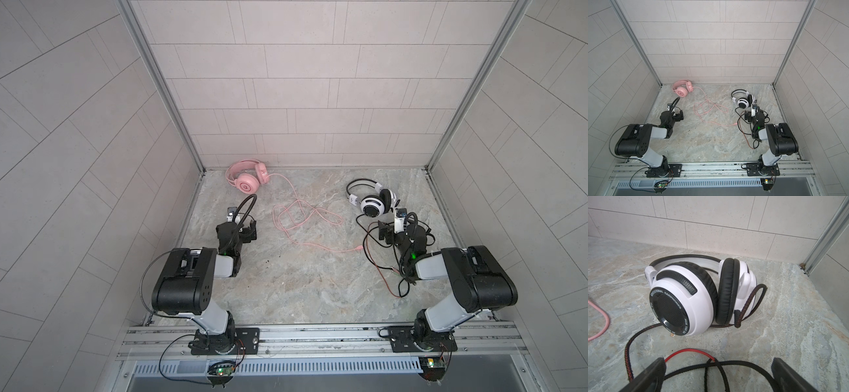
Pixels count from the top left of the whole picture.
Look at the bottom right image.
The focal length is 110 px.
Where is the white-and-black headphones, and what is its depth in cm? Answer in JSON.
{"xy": [693, 297], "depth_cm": 12.2}
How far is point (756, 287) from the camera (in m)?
0.121
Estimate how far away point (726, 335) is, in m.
0.192
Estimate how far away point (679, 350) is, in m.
0.169
